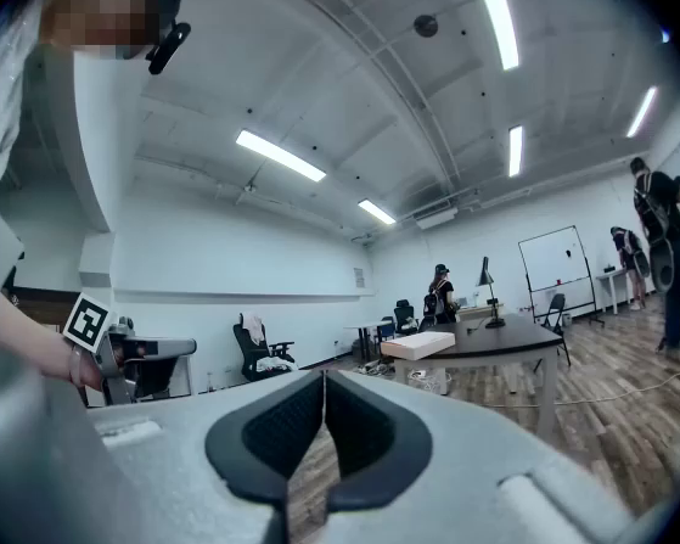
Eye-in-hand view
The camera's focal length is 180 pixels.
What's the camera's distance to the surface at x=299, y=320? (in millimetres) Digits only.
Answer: 3448
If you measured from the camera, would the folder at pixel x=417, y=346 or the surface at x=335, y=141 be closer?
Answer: folder at pixel x=417, y=346
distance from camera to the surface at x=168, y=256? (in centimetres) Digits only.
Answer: 198.0
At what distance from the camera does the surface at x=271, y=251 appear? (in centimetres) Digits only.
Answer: 330.4
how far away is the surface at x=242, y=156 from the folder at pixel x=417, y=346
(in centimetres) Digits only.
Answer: 310.0
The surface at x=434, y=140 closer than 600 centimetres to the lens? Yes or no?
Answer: yes
